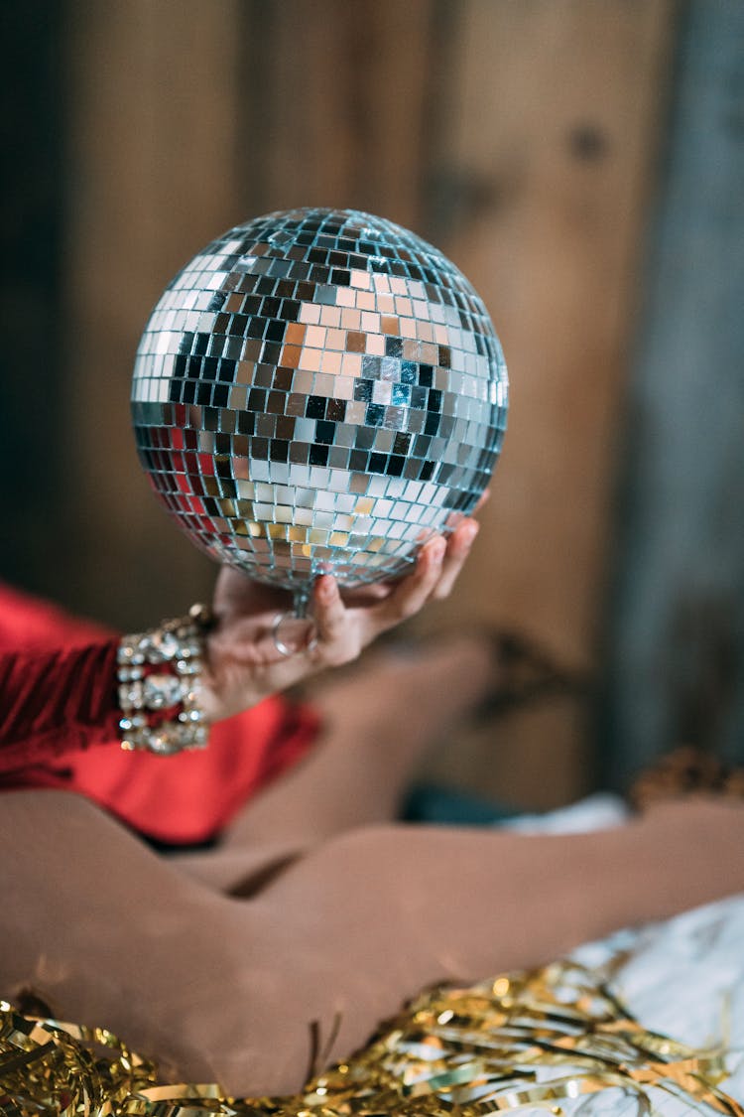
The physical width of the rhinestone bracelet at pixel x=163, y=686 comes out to 0.040 m.
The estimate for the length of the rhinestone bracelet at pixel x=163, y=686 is 0.075 m.
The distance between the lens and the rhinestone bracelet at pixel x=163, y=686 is 0.757 m.
